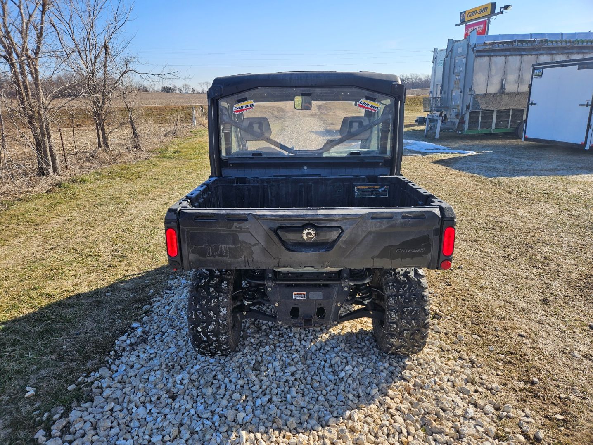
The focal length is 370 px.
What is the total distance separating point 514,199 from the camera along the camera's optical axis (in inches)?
322

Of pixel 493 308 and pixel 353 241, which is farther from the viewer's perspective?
pixel 493 308

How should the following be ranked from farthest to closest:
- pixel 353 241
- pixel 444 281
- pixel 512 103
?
1. pixel 512 103
2. pixel 444 281
3. pixel 353 241

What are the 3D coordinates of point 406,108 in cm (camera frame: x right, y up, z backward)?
(1075, 1113, -3656)

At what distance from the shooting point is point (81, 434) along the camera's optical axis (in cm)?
251

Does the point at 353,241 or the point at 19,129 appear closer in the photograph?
the point at 353,241

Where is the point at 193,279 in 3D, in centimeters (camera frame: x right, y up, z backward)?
(-83, -46, -300)

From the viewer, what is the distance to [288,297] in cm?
282

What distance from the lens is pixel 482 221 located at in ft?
22.7

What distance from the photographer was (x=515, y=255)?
5.40 metres

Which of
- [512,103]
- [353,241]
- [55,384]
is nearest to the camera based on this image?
[353,241]

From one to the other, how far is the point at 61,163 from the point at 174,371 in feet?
32.8

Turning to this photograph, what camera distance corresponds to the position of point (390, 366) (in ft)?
10.1

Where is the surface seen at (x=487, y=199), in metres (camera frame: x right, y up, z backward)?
(4.24, 0.50, -8.29)

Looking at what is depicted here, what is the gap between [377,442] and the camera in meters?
2.43

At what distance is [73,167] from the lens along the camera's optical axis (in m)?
10.8

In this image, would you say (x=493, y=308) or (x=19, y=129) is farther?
(x=19, y=129)

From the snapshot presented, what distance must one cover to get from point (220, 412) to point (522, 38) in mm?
19413

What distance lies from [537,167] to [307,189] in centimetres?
1047

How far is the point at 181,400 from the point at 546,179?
1060 cm

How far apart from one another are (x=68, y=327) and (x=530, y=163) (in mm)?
13131

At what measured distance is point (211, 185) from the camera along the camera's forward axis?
3566mm

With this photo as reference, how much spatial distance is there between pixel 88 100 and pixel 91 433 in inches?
461
